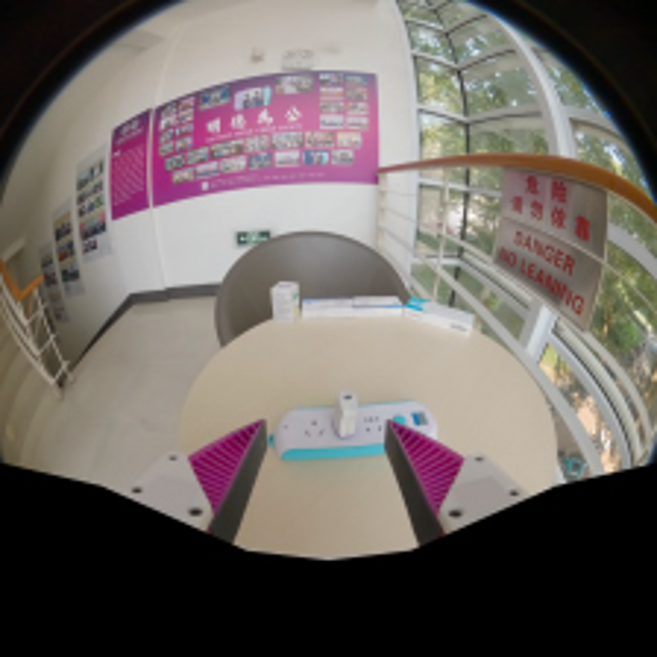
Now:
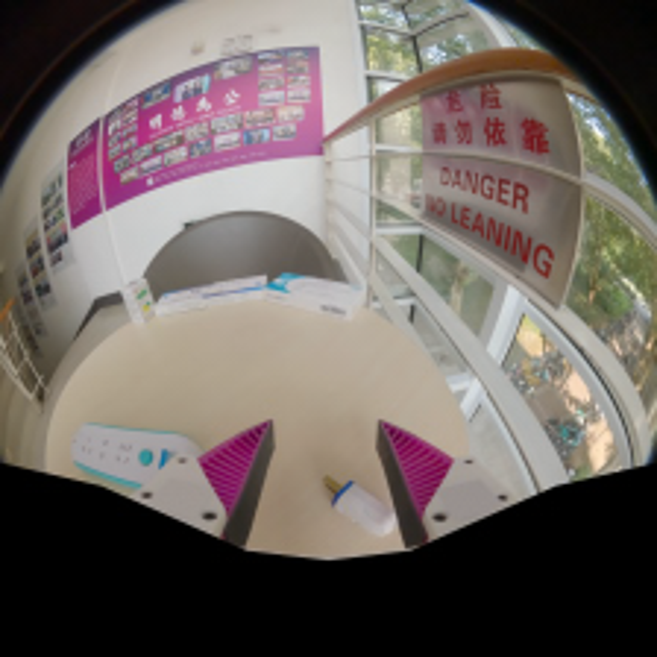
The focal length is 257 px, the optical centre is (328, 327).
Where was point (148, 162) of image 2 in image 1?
[203, 166]
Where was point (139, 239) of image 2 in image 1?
[188, 241]
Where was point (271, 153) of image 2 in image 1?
[329, 177]
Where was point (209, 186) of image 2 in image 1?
[267, 200]
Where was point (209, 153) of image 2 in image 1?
[268, 168]
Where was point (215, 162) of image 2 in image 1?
[274, 177]
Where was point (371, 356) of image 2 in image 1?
[488, 358]
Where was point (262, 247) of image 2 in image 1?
[343, 268]
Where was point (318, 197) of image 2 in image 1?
[369, 224]
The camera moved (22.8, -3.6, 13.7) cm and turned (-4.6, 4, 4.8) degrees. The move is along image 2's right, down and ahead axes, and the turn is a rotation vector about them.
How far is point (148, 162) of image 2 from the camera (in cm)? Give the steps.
Same point in image 1: (203, 166)
Lens distortion: too large to triangulate
Depth ≈ 144.7 cm
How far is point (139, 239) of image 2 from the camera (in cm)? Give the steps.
Same point in image 1: (188, 241)
Lens distortion: too large to triangulate
Depth ≈ 188.2 cm
